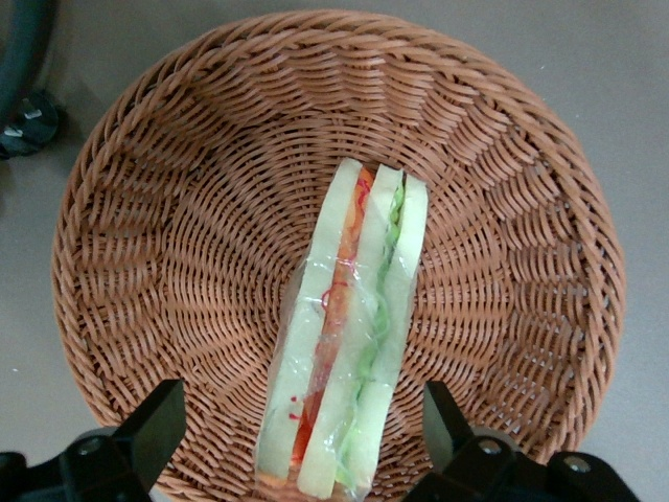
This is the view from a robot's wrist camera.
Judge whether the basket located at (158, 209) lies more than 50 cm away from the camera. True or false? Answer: False.
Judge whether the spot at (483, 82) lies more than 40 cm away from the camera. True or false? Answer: False.
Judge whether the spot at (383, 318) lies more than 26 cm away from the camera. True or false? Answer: False.
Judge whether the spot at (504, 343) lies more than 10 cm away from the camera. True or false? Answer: True.
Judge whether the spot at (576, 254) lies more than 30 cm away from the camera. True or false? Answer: False.
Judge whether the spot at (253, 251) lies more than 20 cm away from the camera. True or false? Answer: True.
